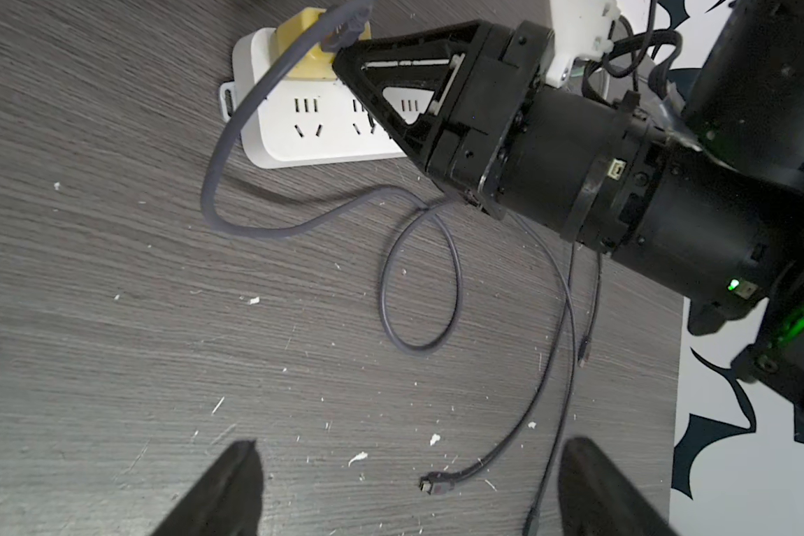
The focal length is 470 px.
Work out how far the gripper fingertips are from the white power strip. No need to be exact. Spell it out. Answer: Twenty-two centimetres.
